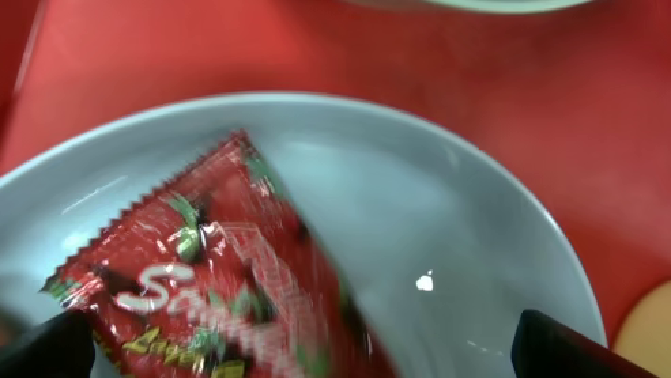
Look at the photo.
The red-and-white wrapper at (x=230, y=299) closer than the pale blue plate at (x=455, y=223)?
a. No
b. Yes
b

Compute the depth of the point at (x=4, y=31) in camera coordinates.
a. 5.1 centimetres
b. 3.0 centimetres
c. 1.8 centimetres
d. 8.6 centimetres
d

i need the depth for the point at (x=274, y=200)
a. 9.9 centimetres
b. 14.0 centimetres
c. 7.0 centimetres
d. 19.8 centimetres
a

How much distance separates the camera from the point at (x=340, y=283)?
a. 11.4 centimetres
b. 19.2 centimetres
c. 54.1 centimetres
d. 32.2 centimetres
a

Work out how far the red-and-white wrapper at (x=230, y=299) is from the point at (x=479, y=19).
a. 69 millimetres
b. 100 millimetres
b

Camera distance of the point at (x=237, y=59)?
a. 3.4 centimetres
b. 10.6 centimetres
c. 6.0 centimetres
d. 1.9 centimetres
b

